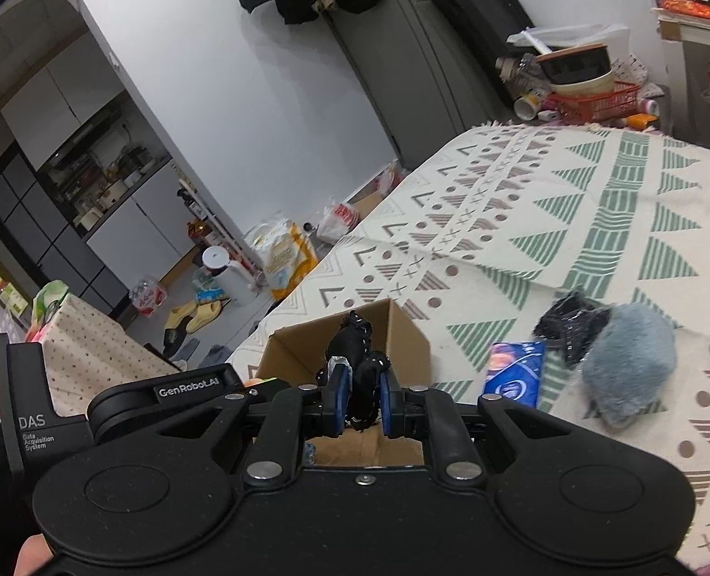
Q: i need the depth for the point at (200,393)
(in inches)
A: 5.6 in
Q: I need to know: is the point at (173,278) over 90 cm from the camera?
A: yep
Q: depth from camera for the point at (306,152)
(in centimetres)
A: 142.6 cm
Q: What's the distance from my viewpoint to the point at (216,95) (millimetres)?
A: 1116 mm
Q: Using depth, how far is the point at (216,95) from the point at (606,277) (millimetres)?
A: 1390 mm
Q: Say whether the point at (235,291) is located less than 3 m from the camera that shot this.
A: yep
